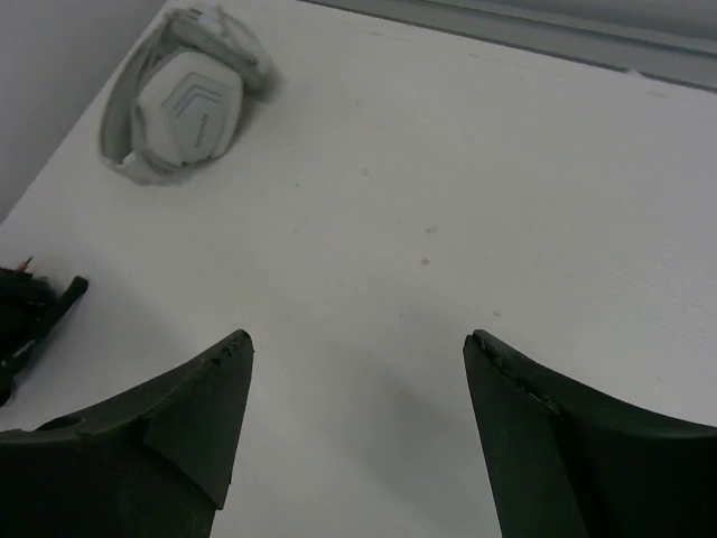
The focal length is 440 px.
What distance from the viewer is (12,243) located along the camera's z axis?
1.883ft

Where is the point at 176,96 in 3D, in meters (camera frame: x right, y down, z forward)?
(-0.173, -0.161, 0.402)

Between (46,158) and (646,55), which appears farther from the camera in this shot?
(46,158)

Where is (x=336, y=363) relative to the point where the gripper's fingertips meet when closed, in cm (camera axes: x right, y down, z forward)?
(-2.0, 4.9, 19.8)

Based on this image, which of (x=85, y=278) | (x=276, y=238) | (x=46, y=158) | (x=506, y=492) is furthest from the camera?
(x=46, y=158)

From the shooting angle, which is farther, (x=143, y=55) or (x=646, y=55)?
(x=143, y=55)

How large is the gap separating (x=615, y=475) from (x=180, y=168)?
517 mm

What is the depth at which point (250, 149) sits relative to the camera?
463 millimetres

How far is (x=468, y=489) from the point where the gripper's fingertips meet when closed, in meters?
0.19

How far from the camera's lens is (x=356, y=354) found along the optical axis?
34.3cm

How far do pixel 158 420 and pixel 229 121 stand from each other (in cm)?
41.5

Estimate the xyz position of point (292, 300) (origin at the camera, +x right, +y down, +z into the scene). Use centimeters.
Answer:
(-6.1, 2.5, 38.1)

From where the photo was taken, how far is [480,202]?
0.35 m

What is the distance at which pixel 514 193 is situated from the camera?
0.34 metres

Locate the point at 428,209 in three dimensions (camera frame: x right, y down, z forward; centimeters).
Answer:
(5.3, -5.2, 36.2)

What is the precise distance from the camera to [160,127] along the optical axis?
416 millimetres

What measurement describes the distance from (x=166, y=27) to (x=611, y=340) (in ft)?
1.73

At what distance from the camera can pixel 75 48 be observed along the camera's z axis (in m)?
0.61

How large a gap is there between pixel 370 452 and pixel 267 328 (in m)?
0.14

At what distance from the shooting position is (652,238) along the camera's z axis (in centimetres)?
29.2

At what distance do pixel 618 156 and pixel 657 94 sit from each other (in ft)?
0.19

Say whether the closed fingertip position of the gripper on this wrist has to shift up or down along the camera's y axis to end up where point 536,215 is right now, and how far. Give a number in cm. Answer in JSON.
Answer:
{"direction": "up", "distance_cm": 6.5}

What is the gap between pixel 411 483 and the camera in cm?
29.7

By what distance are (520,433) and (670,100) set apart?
33.1 centimetres

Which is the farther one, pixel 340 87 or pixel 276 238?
pixel 340 87

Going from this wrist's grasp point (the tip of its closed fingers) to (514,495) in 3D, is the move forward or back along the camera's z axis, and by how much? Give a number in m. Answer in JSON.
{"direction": "back", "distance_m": 0.046}

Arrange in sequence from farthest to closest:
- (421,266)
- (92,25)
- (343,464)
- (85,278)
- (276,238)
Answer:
1. (92,25)
2. (85,278)
3. (276,238)
4. (421,266)
5. (343,464)
